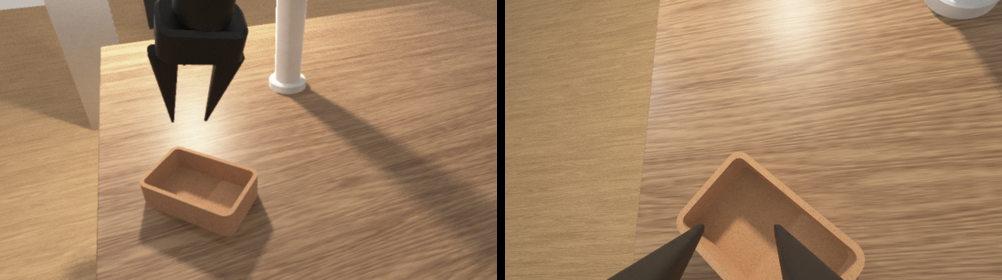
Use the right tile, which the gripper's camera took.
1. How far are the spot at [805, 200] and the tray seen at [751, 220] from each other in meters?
0.07 m.
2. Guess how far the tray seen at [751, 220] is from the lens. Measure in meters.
0.29 m.
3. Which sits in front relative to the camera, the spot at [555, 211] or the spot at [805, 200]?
The spot at [805, 200].
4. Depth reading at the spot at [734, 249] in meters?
0.28 m.
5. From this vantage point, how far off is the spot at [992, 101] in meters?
0.29 m.
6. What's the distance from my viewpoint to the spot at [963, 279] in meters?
0.24 m.
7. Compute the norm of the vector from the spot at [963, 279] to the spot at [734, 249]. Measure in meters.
0.22 m.
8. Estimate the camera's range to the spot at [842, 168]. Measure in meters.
0.29 m.
